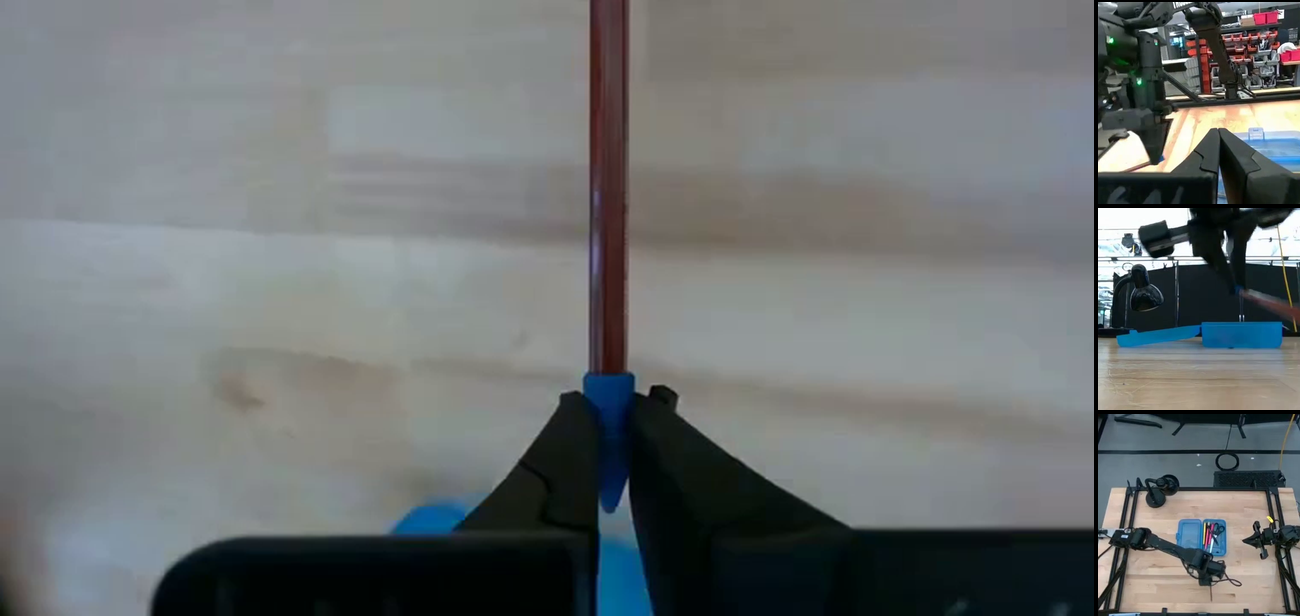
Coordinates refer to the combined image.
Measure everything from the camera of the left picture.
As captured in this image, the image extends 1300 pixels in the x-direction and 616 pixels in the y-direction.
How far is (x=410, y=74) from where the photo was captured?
0.17 meters

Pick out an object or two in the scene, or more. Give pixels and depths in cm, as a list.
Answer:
- slim red-brown pen (606, 205): 10.1 cm

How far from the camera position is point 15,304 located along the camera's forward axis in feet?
0.88

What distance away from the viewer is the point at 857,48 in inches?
5.43

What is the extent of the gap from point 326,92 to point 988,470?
0.781 feet

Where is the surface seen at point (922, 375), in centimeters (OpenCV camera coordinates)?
(10.7, 1.8, 15.8)

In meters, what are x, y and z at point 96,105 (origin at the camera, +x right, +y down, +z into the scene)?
(-0.178, -0.082, 0.215)

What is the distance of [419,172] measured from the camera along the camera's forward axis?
0.18m

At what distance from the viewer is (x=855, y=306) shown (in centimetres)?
15.8

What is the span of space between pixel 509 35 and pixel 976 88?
122mm

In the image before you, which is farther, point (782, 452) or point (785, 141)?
point (782, 452)

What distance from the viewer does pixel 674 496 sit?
70 millimetres

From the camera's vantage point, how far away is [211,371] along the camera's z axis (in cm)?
24.3

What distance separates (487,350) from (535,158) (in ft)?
0.23

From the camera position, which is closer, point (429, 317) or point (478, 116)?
point (478, 116)

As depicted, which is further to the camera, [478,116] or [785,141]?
[478,116]

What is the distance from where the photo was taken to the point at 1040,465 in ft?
0.52

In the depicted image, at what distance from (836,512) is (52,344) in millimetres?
355
